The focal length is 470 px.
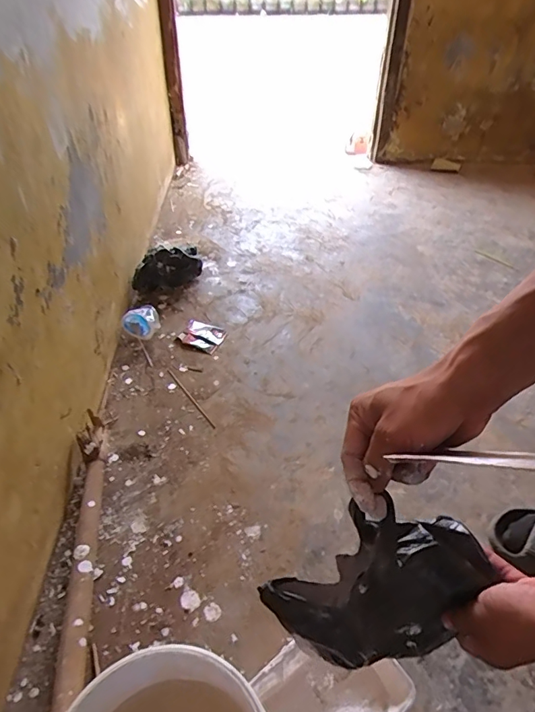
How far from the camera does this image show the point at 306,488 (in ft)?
2.50

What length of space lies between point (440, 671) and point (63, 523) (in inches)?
21.57

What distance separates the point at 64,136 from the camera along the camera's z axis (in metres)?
0.76

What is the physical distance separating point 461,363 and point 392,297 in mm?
889

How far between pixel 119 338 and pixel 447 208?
1222 mm

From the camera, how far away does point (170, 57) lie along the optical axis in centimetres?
186.3

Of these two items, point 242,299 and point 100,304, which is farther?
point 242,299

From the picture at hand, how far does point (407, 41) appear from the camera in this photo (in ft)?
5.78

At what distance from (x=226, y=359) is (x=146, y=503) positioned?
0.36 metres

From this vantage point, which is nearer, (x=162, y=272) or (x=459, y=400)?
(x=459, y=400)

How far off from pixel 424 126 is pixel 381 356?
1.35 m

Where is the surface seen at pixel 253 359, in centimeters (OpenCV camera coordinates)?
(-3.0, 0.7, 100.3)

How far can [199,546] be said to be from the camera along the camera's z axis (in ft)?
2.26

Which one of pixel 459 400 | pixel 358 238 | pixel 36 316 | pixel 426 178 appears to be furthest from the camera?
pixel 426 178

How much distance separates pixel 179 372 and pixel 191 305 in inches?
9.50

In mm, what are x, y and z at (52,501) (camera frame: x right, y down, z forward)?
(-307, 207, 668)

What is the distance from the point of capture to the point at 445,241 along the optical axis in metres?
1.43

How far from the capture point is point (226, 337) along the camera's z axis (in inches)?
41.21

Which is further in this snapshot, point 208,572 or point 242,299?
point 242,299

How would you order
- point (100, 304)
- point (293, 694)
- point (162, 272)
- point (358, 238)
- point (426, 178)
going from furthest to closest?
point (426, 178) → point (358, 238) → point (162, 272) → point (100, 304) → point (293, 694)

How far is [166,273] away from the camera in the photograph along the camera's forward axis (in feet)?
3.77

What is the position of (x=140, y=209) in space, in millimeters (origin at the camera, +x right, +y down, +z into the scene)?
(-346, -399, 1275)

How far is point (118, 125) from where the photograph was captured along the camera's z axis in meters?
1.10
